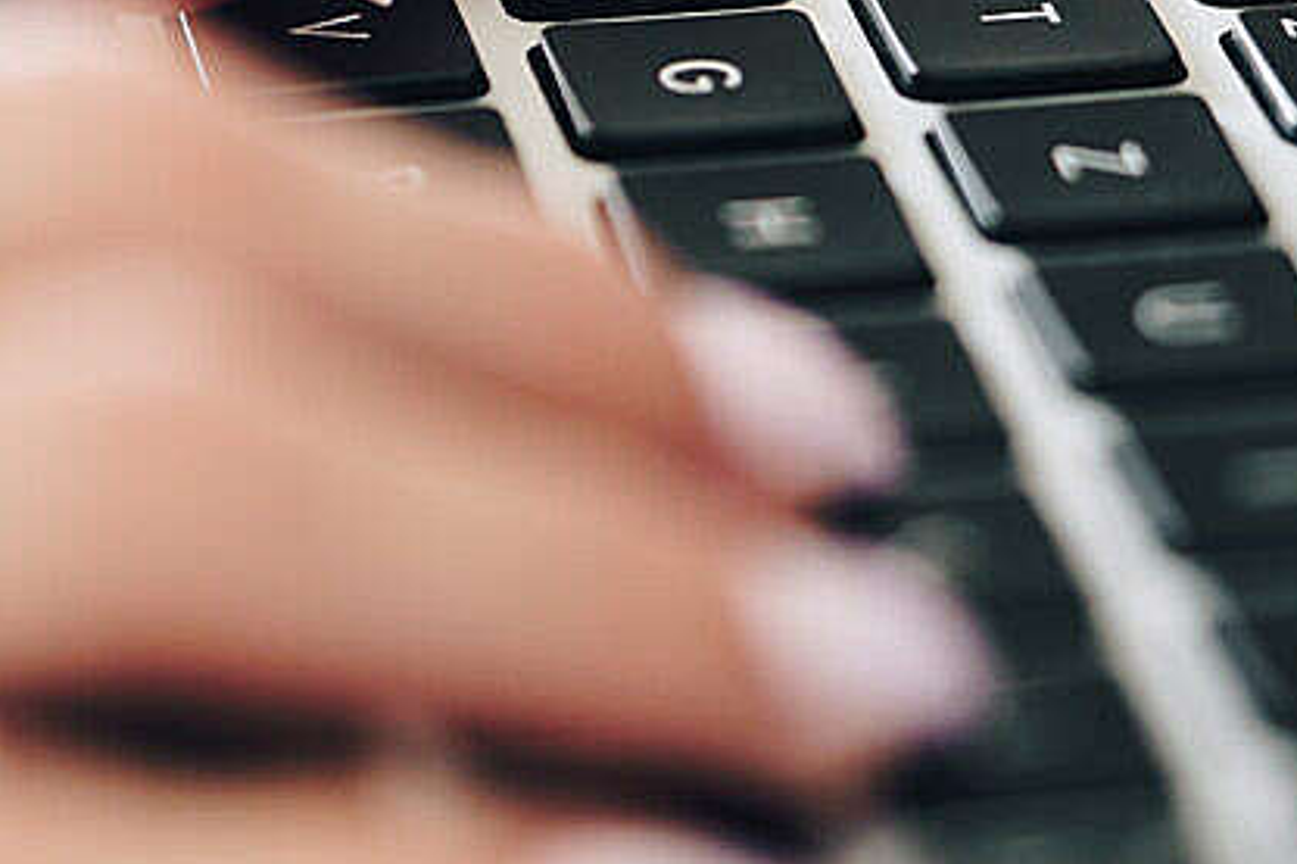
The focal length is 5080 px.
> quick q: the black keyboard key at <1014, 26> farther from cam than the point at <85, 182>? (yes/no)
Yes.
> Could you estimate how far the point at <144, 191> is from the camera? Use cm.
21.5
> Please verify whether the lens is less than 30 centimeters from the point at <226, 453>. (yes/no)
Yes.
